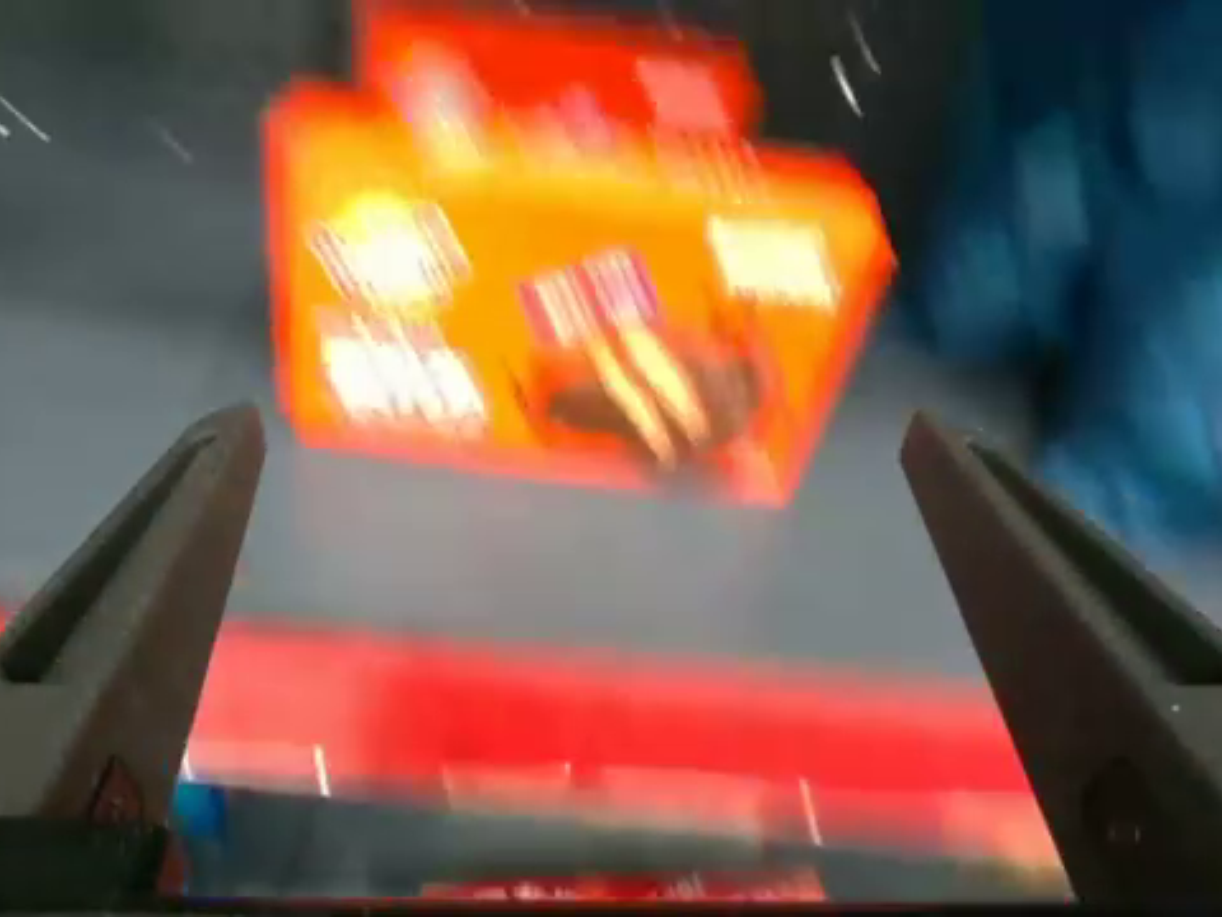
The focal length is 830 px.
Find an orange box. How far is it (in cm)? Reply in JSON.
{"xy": [571, 309], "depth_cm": 25.4}
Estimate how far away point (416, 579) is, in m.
0.24
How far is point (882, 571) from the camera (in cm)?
27.2
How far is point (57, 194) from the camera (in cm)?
38.4
